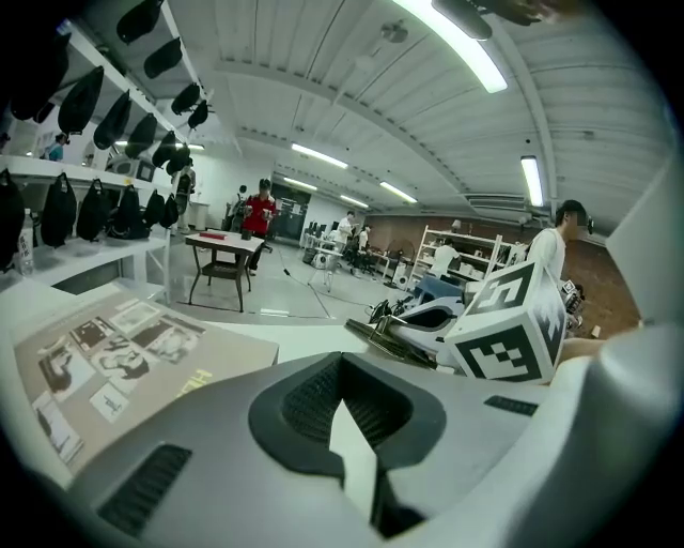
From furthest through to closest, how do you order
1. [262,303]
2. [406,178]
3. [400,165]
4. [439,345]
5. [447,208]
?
[447,208] → [406,178] → [400,165] → [262,303] → [439,345]

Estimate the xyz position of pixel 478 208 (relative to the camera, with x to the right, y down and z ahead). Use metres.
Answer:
(3.266, -1.569, 3.010)

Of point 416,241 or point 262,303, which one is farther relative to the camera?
point 416,241

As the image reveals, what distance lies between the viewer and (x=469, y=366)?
0.091 meters

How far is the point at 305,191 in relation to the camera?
4837 mm

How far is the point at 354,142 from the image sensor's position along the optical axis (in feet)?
9.096

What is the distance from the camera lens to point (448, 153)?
83.22 inches

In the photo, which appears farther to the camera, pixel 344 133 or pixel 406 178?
pixel 406 178

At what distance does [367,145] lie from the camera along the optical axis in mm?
2720

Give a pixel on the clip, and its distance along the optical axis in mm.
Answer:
(388, 333), 215 mm

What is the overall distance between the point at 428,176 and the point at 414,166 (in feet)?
1.458

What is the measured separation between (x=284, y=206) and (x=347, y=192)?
2134mm

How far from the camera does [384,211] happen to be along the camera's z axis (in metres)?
5.325

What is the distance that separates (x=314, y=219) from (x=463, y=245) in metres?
4.393

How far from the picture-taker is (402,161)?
2924mm

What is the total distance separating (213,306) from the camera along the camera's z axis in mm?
1389

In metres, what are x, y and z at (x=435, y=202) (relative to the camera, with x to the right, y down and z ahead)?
(2.942, -2.214, 4.374)

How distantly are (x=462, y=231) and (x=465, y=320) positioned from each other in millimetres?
4785
